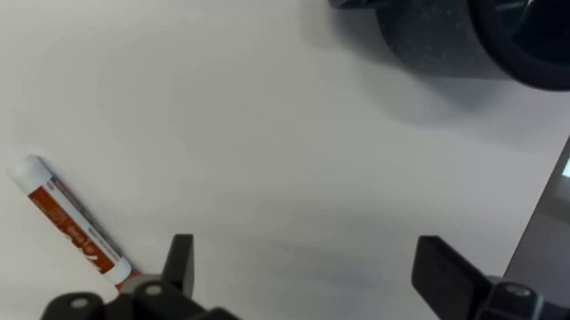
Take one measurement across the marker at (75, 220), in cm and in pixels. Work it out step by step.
True span ≈ 1.9 cm
Edges: (62, 232), (86, 211)
Span in pixels = √((86 − 62)² + (232 − 211)²) = 32 px
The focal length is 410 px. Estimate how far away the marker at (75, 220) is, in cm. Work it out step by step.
Distance from the camera = focal length × true span ÷ span in pixels = 410 × 1.9 ÷ 32 = 24.3 cm
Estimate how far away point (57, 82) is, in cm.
23.3
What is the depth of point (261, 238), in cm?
27.4
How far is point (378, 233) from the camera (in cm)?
28.0
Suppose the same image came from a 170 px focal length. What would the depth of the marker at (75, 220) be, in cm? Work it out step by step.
Distance from the camera = focal length × true span ÷ span in pixels = 170 × 1.9 ÷ 32 = 10.1 cm
